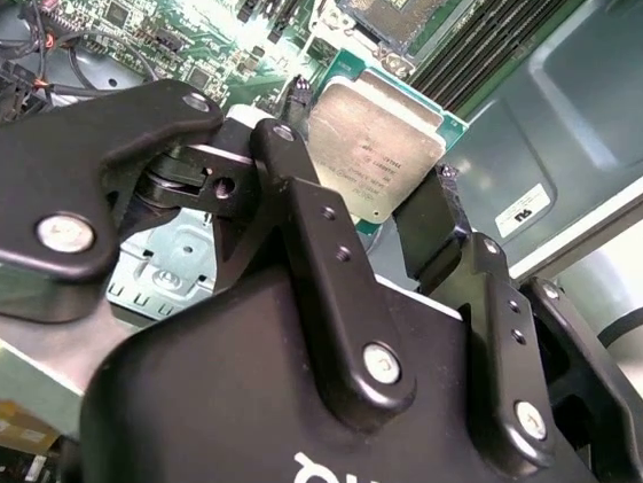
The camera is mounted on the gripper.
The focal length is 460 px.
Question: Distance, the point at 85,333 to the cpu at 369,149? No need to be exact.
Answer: about 0.10 m

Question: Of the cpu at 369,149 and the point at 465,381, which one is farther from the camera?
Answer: the cpu at 369,149

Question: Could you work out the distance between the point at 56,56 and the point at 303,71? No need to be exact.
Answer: about 0.16 m

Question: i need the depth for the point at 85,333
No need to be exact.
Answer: about 0.07 m

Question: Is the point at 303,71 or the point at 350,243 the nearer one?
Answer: the point at 350,243

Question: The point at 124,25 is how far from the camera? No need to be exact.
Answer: about 0.28 m

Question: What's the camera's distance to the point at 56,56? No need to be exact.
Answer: about 0.30 m

